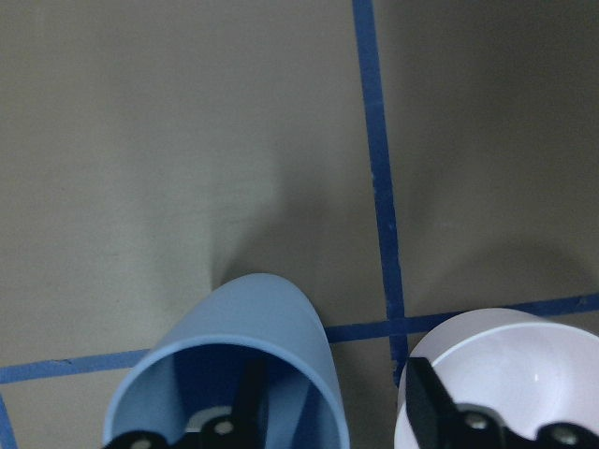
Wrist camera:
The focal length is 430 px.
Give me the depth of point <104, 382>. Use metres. 0.250
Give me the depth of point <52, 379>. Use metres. 0.251
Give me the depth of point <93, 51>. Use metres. 0.214
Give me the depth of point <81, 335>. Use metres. 0.245
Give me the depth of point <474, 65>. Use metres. 0.212
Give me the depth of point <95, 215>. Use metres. 0.231
